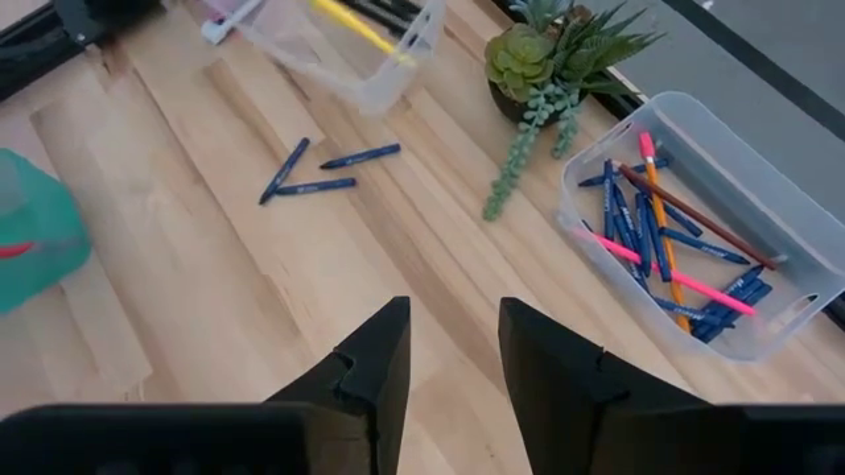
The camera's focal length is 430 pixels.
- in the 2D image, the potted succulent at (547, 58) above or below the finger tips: above
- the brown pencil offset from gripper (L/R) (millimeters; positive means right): 185
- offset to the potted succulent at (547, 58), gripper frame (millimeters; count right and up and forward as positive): 106, 74, 326
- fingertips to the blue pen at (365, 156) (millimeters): 368
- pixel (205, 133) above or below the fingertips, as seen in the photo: above
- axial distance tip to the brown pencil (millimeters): 304
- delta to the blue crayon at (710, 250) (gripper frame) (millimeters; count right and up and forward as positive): 257, -90, 266
